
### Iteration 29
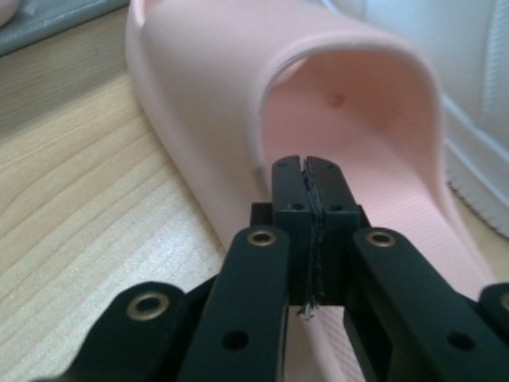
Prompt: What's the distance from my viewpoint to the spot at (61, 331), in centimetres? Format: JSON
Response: {"answer_cm": 12.5}


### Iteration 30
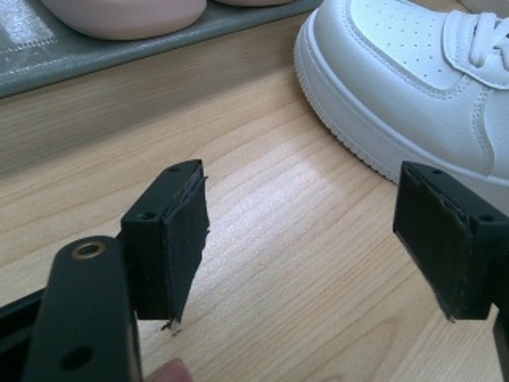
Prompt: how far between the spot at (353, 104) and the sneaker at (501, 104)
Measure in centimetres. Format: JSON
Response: {"answer_cm": 7.4}

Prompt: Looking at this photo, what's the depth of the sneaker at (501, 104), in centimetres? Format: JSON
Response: {"answer_cm": 16.6}

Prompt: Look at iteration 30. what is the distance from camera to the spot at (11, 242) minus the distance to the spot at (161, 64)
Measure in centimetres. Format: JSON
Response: {"answer_cm": -6.6}

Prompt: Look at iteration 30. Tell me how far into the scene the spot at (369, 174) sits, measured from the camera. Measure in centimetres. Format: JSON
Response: {"answer_cm": 20.3}


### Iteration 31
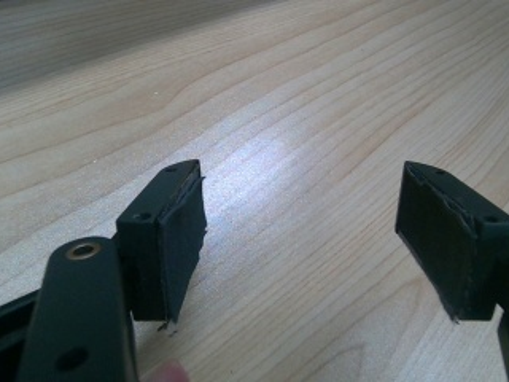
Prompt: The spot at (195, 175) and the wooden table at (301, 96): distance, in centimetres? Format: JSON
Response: {"answer_cm": 9.2}

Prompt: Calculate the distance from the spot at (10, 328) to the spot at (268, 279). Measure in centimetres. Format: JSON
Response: {"answer_cm": 7.8}

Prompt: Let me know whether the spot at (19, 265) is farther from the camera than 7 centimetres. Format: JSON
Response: {"answer": true}

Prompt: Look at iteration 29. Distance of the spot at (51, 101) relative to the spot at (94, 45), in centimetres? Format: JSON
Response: {"answer_cm": 4.3}

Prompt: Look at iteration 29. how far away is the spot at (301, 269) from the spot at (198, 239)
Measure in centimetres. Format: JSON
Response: {"answer_cm": 7.7}

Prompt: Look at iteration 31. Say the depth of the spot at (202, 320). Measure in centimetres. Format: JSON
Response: {"answer_cm": 11.6}

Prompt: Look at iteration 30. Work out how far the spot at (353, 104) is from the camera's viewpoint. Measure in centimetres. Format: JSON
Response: {"answer_cm": 18.7}

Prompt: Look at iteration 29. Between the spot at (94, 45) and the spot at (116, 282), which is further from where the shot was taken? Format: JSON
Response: {"answer": "spot at (94, 45)"}

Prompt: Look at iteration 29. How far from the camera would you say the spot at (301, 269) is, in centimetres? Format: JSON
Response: {"answer_cm": 8.0}

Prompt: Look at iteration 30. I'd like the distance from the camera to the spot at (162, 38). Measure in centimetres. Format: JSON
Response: {"answer_cm": 20.9}

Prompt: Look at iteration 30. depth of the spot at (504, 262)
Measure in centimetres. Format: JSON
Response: {"answer_cm": 7.1}

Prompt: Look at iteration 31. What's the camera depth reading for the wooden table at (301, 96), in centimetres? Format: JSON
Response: {"answer_cm": 16.9}

